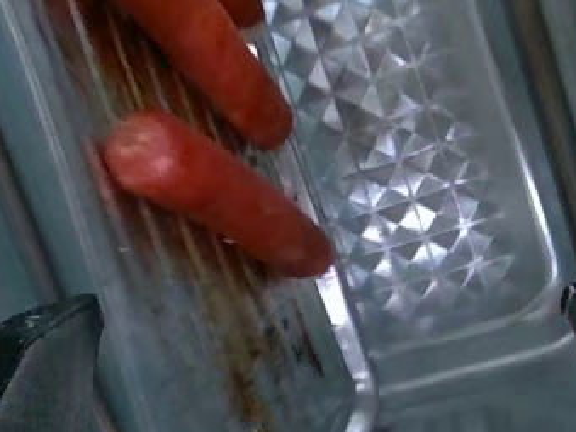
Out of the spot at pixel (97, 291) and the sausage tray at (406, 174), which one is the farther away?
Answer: Looks like the sausage tray at (406, 174).
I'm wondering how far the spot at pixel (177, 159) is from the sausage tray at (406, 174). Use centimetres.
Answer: Approximately 17.0 cm.
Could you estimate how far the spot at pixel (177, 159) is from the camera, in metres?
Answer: Its depth is about 0.114 m.
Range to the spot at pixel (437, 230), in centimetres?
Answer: Looks like 27.3 cm.
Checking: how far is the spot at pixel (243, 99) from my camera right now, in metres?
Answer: Looks like 0.168 m.
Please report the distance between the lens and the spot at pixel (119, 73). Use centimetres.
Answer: 13.1 cm from the camera.
